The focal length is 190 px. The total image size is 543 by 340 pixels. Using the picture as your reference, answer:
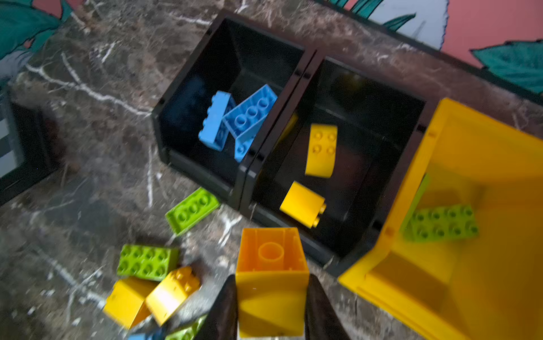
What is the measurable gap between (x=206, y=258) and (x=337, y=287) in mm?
161

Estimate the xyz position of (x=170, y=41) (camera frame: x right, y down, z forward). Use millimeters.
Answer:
(-166, -210, 318)

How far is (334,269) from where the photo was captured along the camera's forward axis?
184mm

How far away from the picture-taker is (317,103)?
10.12 inches

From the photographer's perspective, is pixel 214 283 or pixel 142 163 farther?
pixel 142 163

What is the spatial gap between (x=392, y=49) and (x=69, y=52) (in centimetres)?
53.4

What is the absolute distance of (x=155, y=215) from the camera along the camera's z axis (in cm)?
25.9

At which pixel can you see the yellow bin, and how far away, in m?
[485,147], 0.174 m

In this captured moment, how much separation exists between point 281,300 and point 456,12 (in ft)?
1.25

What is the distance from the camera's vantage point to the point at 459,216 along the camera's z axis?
0.646 feet

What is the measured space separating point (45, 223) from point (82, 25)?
32.9cm

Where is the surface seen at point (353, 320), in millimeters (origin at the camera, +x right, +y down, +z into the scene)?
(93, 148, 209)

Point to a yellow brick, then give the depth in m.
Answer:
(271, 264), 0.087 m

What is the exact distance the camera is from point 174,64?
30.7 cm

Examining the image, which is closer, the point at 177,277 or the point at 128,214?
the point at 177,277

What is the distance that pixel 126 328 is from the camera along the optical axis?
0.23 meters

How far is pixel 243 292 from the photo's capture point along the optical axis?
83 millimetres

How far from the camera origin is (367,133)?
0.807 ft

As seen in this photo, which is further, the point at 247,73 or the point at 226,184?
the point at 247,73
